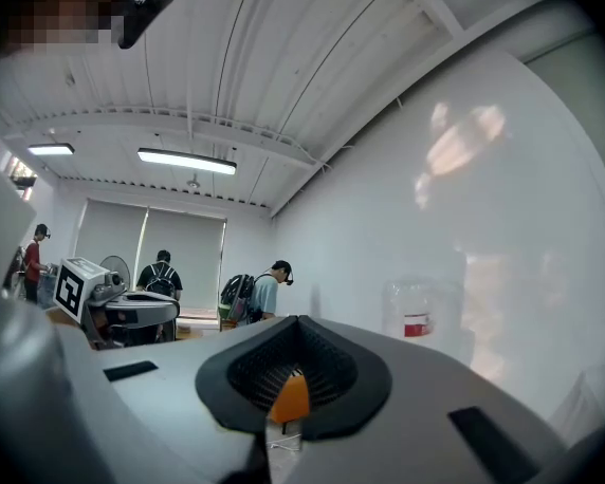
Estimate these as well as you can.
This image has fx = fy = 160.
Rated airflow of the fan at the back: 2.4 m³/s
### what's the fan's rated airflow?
2.4 m³/s

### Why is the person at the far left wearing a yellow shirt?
The shirt on the person at the far left is red, not yellow.

### Depth to the bottle seen at [422, 315], please. (in m)
0.53

### How far off is point [241, 161] from whoever took this picture? (in m)
1.86

### I need to know if point [282, 205] is closer than 5 m to the camera.
yes

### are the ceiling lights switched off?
No, they're on.

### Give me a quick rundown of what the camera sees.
It's an indoor room with white walls, a corrugated ceiling and lit strip lights, seen over a grey gripper with a black-rimmed opening and an orange piece in it. Three people stand toward the back left, near some window blinds and a device with a black-and-white square marker. A large clear plastic bottle is by the wall on the right.

